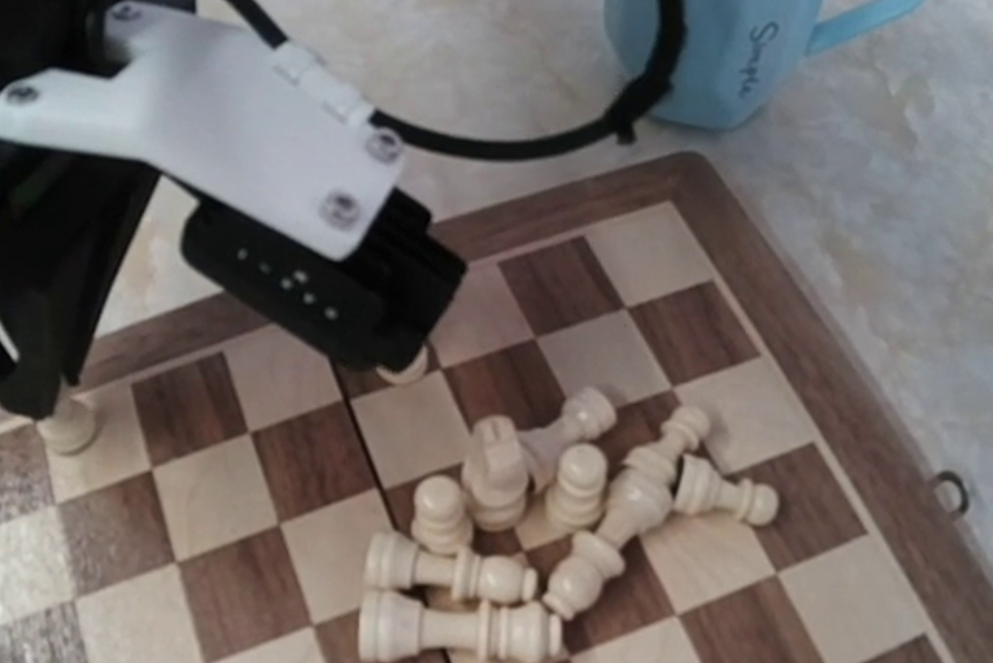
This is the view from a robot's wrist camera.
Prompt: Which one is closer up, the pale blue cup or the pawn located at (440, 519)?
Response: The pawn.

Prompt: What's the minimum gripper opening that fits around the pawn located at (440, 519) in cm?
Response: Just about 1.3cm.

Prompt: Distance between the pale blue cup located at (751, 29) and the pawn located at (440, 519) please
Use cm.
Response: Estimated: 19.9cm.

